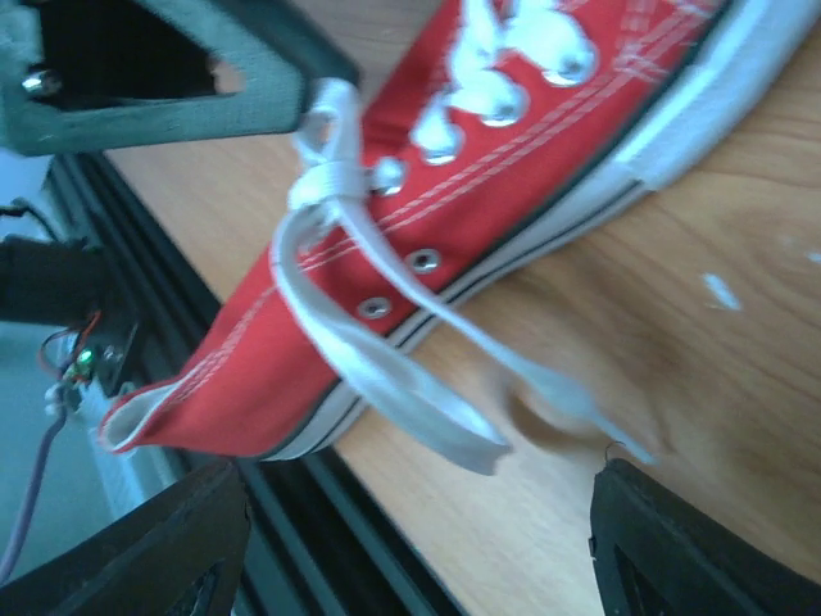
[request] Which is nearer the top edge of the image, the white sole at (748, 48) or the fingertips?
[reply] The white sole at (748, 48) is closer to the top edge than the fingertips.
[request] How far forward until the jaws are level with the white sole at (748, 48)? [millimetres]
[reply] The approach depth from the fingertips to the white sole at (748, 48) is about 42 mm.
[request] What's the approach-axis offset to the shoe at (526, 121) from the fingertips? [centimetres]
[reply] Measured along the approach axis, the fingertips are short of the shoe at (526, 121) by 4.4 cm.
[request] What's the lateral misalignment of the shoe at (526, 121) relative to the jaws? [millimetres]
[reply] The lateral shift required before the jaws line up with the shoe at (526, 121) is 23 mm right.
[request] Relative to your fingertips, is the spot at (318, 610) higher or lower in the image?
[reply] In the image, the spot at (318, 610) appears lower than the fingertips.
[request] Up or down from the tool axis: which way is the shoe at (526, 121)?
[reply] For pointing at the shoe at (526, 121), the required vertical shift in the gripper's own frame is up.
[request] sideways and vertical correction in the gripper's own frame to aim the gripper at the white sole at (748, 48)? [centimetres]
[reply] To center the white sole at (748, 48) on the tool axis, the gripper moves 6.6 cm right and 7.5 cm up.
